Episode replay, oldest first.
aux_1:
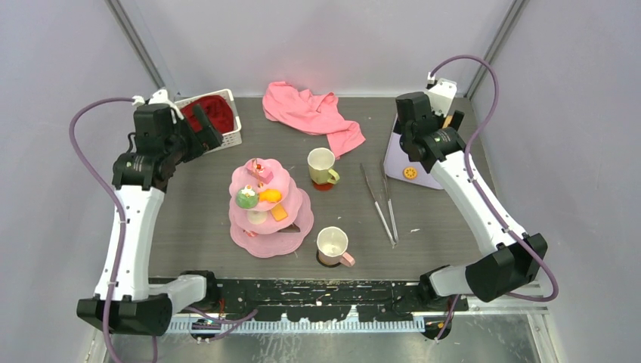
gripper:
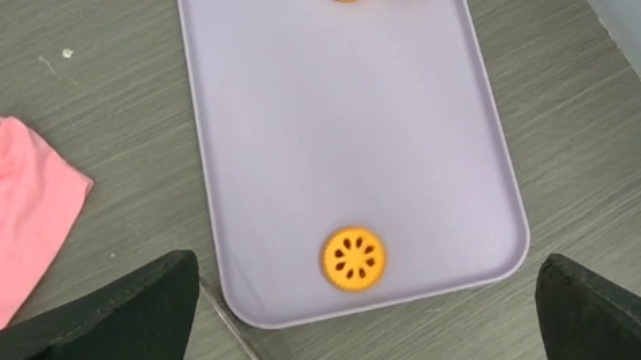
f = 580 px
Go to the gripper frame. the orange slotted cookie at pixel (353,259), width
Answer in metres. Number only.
0.045

